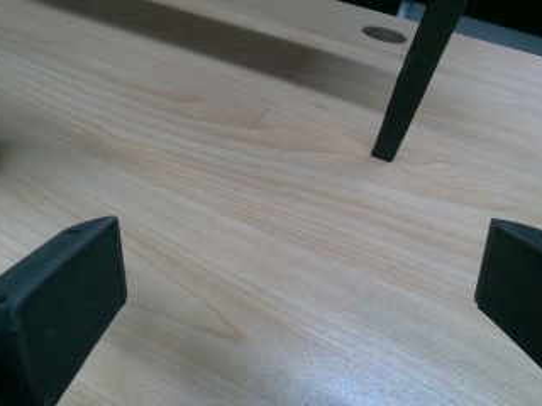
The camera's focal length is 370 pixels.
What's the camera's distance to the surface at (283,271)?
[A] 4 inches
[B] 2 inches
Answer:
A
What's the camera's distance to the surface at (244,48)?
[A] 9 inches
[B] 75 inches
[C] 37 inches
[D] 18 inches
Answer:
A
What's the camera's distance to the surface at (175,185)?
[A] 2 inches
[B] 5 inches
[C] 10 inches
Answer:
B
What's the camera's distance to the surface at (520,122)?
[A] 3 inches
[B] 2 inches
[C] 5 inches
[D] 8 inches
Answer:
D
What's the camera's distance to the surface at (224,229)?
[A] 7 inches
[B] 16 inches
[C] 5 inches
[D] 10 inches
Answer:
C
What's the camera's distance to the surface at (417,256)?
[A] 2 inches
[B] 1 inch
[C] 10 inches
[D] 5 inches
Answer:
D
